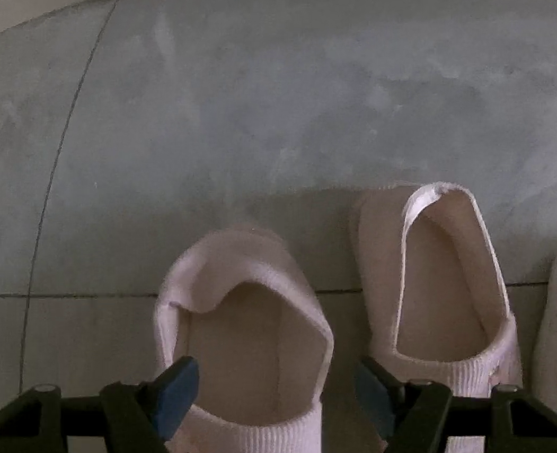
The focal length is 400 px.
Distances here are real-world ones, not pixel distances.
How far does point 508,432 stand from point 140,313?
0.862 feet

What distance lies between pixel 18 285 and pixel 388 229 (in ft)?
1.011

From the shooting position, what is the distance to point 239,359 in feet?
0.856

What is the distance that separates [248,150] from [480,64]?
268mm

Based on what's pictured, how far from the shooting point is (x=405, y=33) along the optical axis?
378mm

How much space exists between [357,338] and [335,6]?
14.09 inches

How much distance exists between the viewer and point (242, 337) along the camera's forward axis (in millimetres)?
267

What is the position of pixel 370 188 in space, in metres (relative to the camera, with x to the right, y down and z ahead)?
(0.073, -0.031, 0.306)

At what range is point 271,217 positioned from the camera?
0.301 metres

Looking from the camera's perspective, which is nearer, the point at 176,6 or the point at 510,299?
the point at 510,299

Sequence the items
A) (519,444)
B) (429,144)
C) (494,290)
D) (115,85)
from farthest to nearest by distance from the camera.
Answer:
(115,85)
(429,144)
(494,290)
(519,444)

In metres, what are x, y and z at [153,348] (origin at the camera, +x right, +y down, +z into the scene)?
(-0.092, 0.087, 0.267)

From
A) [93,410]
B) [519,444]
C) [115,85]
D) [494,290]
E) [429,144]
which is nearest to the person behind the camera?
[519,444]

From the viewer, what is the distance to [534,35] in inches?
15.08

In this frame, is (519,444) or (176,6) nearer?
(519,444)

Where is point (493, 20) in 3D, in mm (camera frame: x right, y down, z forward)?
(264, -266, 391)

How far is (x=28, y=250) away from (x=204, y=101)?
21.1 cm

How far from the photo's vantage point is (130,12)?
424 millimetres

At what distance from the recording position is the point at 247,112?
342mm

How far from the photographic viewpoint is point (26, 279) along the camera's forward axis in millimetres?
294

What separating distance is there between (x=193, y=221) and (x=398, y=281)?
163 millimetres

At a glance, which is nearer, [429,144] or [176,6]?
[429,144]

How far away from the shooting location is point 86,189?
32.4 centimetres
